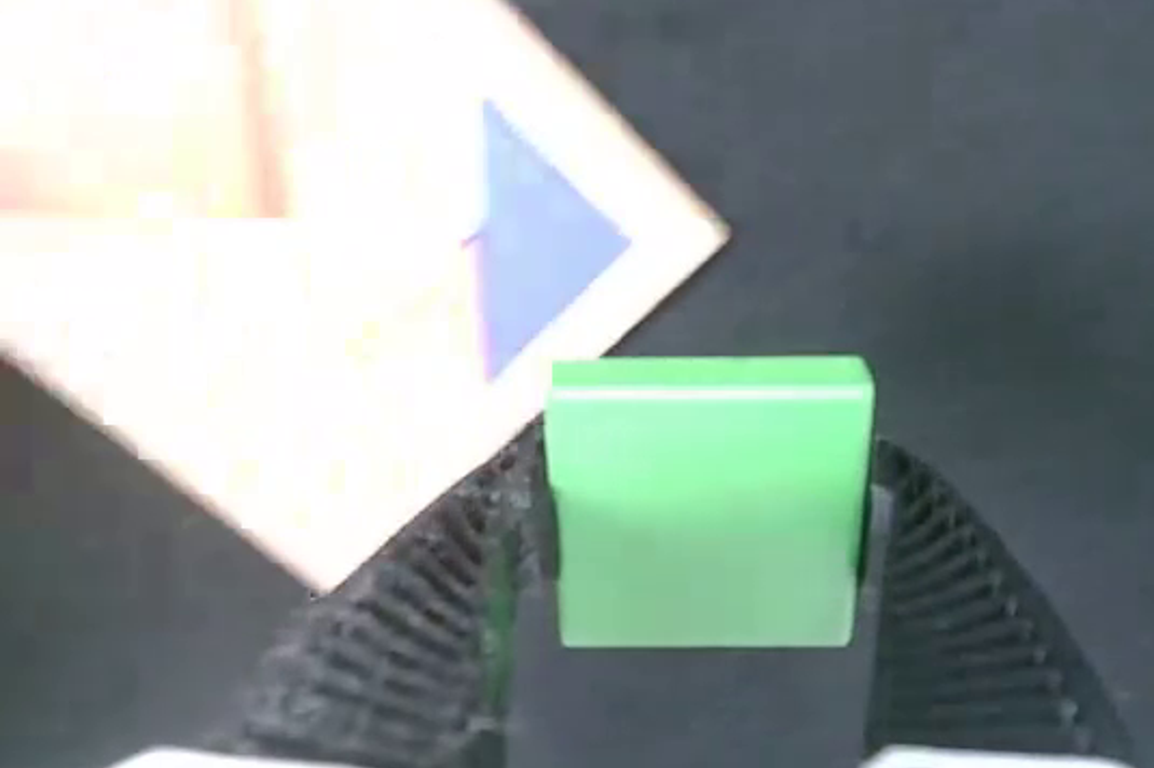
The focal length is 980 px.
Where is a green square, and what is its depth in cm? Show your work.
Pixel: (708, 497)
Edge pixels: (555, 502), (863, 502)
Apparent span = 863 - 555 = 308 px
Physical span: about 3.9 cm
Depth = focal length * physical span / apparent span = 980 * 3.9 / 308 = 12.4 cm
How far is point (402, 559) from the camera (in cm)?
10.4
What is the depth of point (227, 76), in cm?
18.6
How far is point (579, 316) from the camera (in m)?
0.20
